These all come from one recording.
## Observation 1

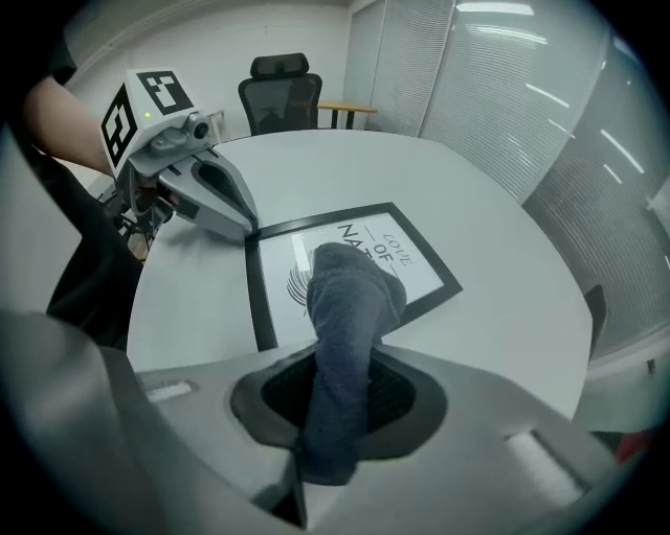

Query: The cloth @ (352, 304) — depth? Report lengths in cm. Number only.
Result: 9.0
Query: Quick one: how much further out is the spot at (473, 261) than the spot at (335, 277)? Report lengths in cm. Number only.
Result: 8.6
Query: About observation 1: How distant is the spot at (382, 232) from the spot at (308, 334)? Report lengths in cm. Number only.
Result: 14.6
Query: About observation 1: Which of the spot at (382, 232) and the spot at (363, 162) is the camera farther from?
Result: spot at (363, 162)
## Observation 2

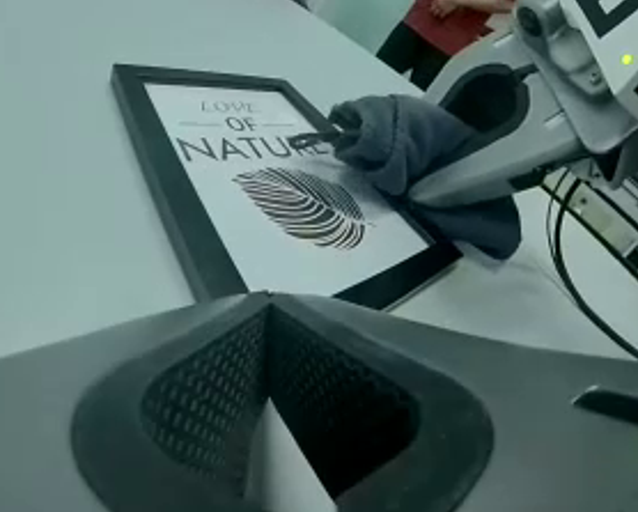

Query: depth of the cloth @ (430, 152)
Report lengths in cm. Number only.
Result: 18.5
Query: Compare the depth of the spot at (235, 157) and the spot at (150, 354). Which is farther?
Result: spot at (235, 157)
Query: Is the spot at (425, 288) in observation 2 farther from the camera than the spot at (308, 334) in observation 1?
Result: yep
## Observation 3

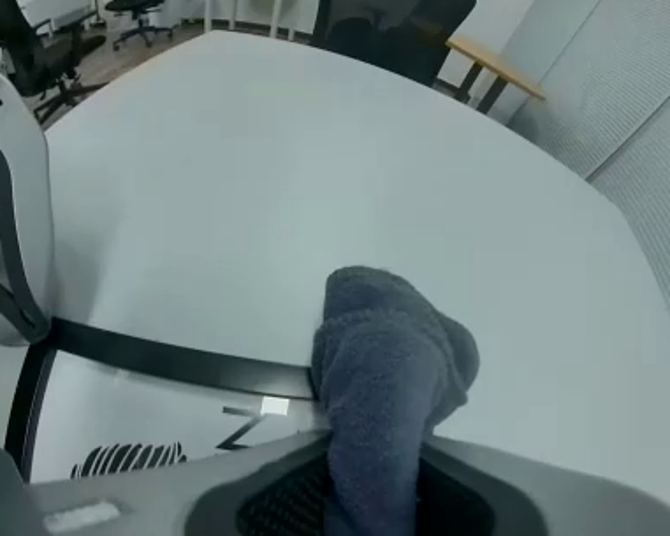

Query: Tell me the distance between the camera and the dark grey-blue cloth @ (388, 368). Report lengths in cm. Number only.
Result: 8.2
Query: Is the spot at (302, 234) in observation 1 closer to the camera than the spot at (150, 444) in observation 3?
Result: nope
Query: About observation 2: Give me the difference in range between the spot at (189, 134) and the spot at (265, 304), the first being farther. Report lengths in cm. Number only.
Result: 6.5
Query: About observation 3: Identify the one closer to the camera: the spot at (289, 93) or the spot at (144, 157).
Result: spot at (144, 157)
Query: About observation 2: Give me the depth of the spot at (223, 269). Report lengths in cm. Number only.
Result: 12.9
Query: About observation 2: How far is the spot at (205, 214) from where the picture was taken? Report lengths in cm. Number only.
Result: 14.0
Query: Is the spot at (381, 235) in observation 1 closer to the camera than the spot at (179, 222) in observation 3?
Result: nope
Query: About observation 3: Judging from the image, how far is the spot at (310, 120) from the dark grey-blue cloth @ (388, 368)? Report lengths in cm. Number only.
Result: 25.1
